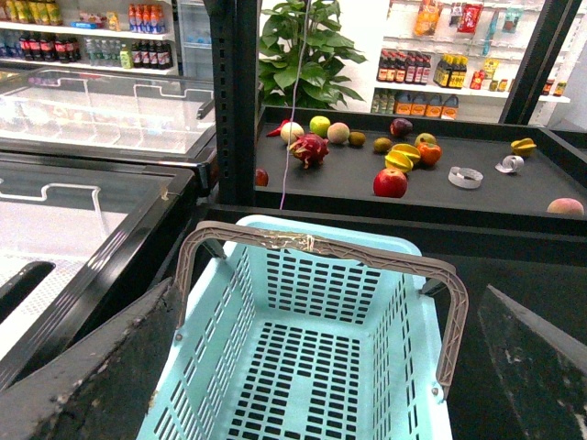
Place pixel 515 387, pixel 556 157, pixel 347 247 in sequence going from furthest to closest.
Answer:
pixel 556 157, pixel 347 247, pixel 515 387

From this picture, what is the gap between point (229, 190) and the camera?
33.28 inches

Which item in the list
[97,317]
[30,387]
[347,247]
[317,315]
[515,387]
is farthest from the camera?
[317,315]

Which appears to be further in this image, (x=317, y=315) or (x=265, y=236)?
(x=317, y=315)

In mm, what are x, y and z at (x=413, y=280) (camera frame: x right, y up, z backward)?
(165, -76, -503)

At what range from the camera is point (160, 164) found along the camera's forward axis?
811 millimetres

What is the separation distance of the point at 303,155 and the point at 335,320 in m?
0.650

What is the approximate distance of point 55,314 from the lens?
0.451 meters

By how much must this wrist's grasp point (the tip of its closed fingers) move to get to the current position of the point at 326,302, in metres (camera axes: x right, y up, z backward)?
(0.048, -0.118, -0.549)

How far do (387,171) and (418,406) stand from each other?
2.563 ft

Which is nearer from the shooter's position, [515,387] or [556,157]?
[515,387]

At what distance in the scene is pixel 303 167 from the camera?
1216 millimetres

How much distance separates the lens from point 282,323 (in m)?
0.673

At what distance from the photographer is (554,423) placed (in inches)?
2.91

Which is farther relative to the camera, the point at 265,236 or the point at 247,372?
the point at 247,372

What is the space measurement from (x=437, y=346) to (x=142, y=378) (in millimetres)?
387

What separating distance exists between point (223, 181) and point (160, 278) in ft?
0.908

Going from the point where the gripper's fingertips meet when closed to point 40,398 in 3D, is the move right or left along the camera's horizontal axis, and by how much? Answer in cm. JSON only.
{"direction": "left", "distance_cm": 5.1}

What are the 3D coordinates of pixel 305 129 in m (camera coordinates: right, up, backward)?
(0.052, 0.391, -1.502)

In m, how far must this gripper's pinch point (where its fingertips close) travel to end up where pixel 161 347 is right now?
0.046

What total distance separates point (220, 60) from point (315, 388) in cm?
60.2

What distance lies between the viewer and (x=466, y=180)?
1.190 m

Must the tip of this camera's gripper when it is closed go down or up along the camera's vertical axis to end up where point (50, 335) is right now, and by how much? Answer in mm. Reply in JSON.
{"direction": "down", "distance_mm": 111}

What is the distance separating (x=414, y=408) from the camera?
38.8cm

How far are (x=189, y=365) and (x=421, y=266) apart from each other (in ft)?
0.905

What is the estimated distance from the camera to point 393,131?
1.498 m

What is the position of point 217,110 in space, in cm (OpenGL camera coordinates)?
(-15.2, 23.2, -73.9)
